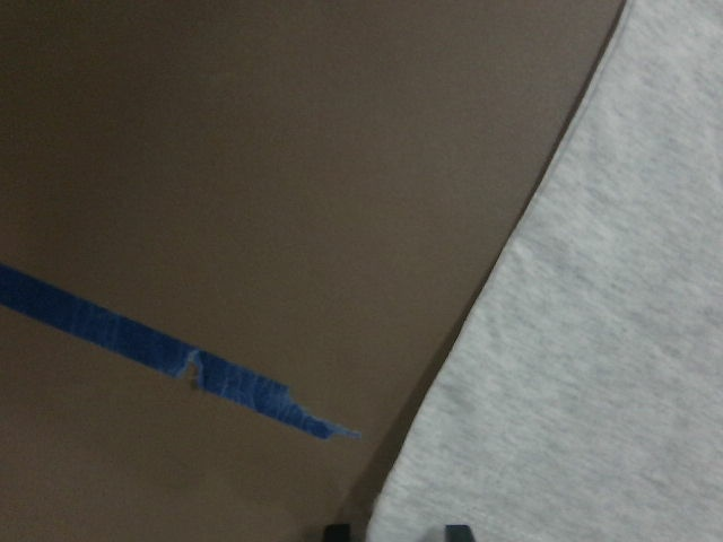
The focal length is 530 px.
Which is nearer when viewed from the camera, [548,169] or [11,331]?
[11,331]

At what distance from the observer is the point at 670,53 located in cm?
17.2

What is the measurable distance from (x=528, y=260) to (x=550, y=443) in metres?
0.058

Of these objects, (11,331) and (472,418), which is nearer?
(11,331)

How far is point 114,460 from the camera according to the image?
0.145 metres

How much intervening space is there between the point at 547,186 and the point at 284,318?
0.300 feet

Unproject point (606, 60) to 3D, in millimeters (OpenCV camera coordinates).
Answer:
(78, -69, 168)

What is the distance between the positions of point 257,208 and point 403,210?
0.043 meters

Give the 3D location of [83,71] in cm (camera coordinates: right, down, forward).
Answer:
(-7.7, -5.6, 14.4)

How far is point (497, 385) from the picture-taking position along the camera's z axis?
6.40 inches

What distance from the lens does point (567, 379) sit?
166 mm

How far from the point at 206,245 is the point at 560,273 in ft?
0.356

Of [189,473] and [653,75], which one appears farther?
[653,75]

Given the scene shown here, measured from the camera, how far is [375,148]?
157 mm

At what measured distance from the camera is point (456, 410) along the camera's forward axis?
0.160 meters

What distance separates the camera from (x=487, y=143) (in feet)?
0.533

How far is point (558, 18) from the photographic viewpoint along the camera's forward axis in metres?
0.166

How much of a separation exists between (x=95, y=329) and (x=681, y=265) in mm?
182

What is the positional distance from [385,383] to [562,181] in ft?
0.276

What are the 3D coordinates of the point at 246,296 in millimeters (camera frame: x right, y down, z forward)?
(-33, 6, 151)

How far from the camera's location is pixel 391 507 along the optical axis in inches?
6.17
